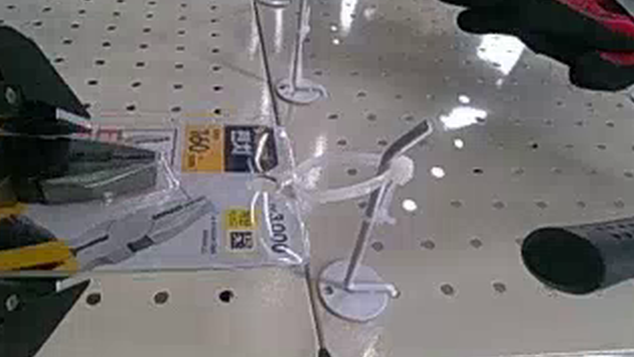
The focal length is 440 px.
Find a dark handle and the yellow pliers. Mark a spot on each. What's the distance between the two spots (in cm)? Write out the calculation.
Dark handle: pixel (618, 247), depth ~ 11.5 cm
Yellow pliers: pixel (23, 176), depth ~ 11.8 cm
Difference across the image ~ 16.2 cm
Depth difference = 11.8 - 11.5 = 0.3 cm
Straight-line distance = sqrt(difference across the image**2 + depth difference**2) = sqrt(16.2**2 + 0.3**2) = 16.2 cm
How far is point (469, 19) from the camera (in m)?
0.29
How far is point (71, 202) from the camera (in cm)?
11.8
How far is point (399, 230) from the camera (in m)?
0.24
